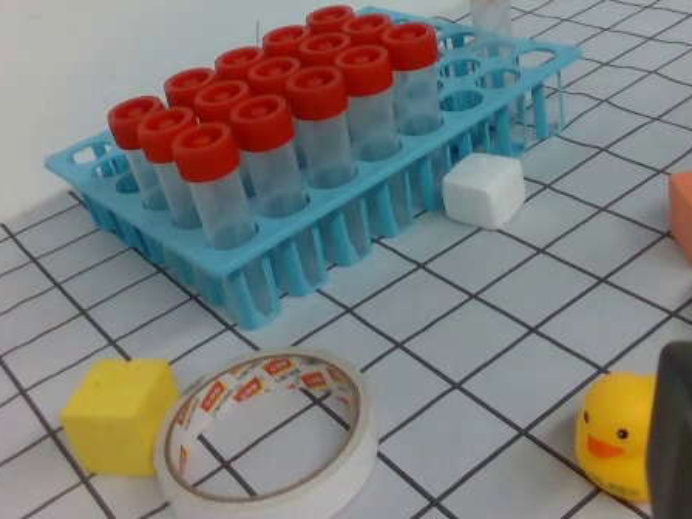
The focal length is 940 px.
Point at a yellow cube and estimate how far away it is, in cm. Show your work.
Position in the image: (113, 414)
Endpoints: (119, 360), (119, 473)
Span in pixels = 473 - 360 = 113 px
Actual span ≈ 4.5 cm
Distance from the camera = focal length × actual span / span in pixels = 940 × 4.5 / 113 = 37.4 cm
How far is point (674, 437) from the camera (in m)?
0.11
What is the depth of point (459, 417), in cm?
38.8
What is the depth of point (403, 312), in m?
0.46
